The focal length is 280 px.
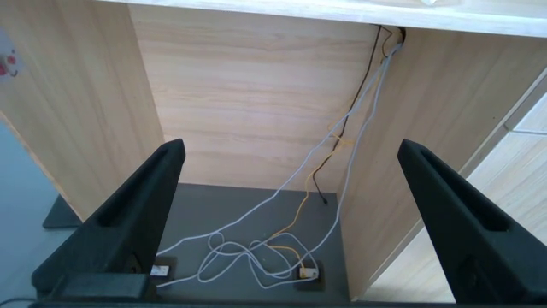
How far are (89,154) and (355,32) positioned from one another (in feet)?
2.50

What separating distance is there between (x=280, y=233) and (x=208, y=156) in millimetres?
436

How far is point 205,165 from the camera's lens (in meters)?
1.23

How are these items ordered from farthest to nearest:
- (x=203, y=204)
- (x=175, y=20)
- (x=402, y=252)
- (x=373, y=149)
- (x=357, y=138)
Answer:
(x=203, y=204), (x=357, y=138), (x=373, y=149), (x=175, y=20), (x=402, y=252)

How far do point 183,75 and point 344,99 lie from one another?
53.5 centimetres

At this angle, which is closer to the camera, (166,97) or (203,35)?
(203,35)

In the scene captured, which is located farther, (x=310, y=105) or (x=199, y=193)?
(x=199, y=193)

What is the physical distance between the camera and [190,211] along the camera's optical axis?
122.9 cm

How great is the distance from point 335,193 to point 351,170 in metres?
0.23

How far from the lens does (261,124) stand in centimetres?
105.7

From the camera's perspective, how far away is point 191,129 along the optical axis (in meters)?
1.08

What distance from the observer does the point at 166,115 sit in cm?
104.2

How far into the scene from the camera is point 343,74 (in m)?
0.90

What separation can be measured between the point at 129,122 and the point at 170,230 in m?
0.52

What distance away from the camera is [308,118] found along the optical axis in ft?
3.38

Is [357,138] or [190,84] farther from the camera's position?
[357,138]

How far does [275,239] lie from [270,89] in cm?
60.0

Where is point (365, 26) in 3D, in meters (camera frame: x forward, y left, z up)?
(0.800, -0.254, 0.377)

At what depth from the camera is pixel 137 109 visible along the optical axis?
0.89m

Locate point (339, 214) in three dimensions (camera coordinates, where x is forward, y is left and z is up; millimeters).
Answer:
(1248, -283, -229)

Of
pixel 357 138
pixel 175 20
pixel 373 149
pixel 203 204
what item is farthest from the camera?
pixel 203 204

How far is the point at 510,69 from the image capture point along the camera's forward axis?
1.424 ft

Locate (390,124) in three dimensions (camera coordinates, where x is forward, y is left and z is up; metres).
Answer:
(0.826, -0.333, 0.106)
